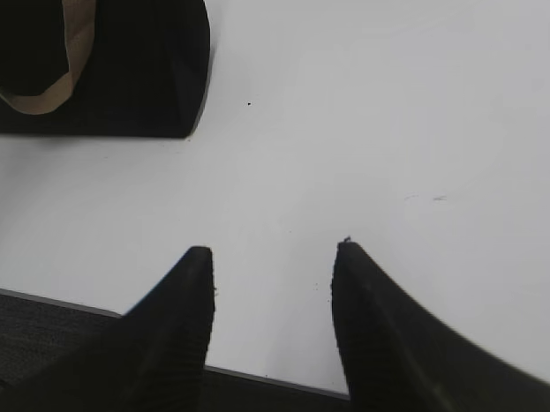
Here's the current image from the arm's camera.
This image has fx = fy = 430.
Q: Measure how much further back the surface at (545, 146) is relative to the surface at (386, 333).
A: 35.2 cm
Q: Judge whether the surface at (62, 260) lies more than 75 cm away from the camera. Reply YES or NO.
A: NO
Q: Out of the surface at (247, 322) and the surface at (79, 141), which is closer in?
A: The surface at (247, 322)
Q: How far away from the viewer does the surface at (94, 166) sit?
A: 42.2 cm
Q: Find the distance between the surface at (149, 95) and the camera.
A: 40.3 cm
